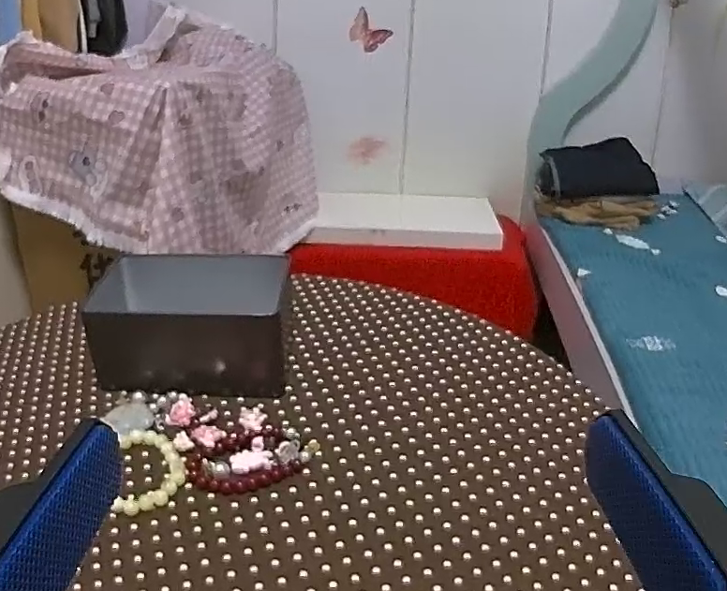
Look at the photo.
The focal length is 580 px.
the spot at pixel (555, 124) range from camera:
163.4 centimeters
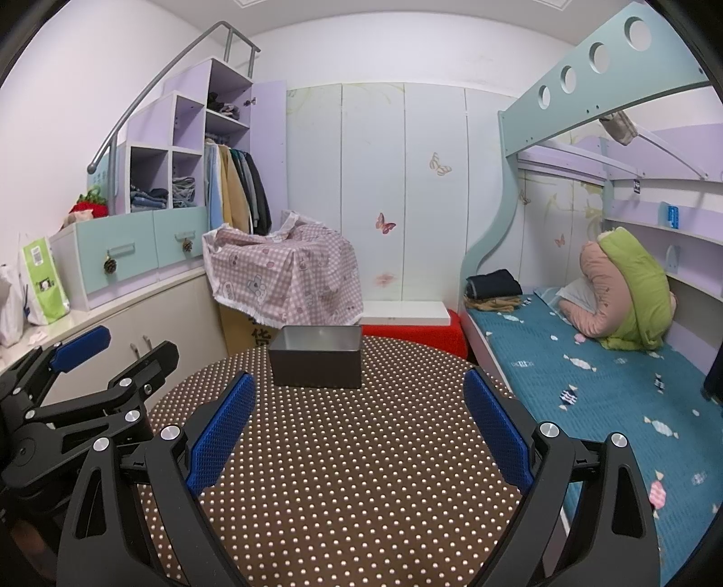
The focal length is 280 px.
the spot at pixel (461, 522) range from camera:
18.8 centimeters
